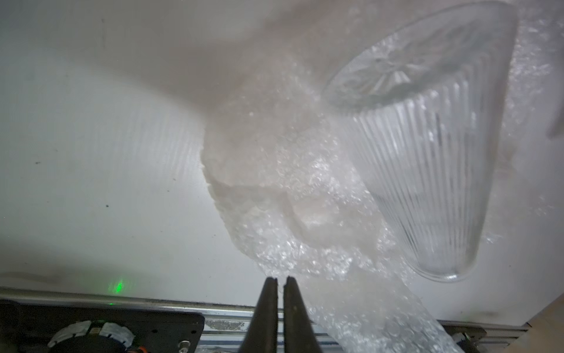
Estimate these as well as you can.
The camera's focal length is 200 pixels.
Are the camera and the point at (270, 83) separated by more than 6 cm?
yes
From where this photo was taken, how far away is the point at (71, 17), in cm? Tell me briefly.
Maybe 10.7 cm.
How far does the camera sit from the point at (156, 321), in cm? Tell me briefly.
Estimated at 20.8 cm.
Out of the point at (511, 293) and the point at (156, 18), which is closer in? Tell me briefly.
Closer: the point at (156, 18)
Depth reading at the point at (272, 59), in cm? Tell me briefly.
Maybe 13.3 cm.
